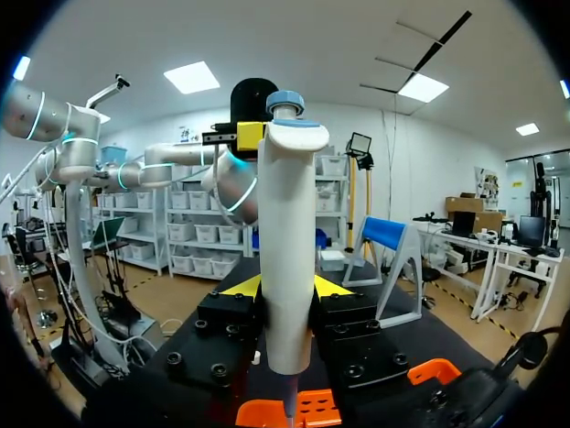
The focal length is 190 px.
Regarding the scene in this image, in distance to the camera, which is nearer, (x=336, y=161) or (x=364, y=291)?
(x=364, y=291)

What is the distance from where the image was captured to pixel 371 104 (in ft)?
8.18

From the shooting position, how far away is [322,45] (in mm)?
1332

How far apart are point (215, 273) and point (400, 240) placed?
229.2 centimetres

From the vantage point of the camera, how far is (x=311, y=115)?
263.9 cm

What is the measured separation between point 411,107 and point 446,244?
2.35 metres

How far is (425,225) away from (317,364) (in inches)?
96.23

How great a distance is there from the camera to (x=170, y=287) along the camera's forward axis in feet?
6.58

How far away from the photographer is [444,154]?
2.55 meters

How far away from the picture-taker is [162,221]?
249.1 centimetres

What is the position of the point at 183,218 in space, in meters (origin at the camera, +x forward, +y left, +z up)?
(2.738, 1.593, -0.082)

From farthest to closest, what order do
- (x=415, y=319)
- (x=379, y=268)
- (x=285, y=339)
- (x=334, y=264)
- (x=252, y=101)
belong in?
1. (x=334, y=264)
2. (x=379, y=268)
3. (x=415, y=319)
4. (x=252, y=101)
5. (x=285, y=339)

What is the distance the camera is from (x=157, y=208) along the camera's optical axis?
2.37 metres

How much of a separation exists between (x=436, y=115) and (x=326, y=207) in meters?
2.73

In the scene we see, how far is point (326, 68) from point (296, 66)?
344 mm

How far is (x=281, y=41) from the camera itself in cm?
131.3

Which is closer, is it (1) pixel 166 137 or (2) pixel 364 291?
(2) pixel 364 291

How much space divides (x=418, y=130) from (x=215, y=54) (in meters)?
3.31

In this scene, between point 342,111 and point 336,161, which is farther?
point 342,111

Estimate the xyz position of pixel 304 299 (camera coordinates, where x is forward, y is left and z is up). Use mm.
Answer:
(91, -10, -43)

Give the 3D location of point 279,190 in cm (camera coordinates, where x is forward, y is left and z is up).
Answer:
(8.0, 0.2, 1.0)

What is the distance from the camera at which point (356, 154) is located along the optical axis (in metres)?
1.98

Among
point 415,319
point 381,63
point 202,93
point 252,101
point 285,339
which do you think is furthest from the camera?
point 202,93
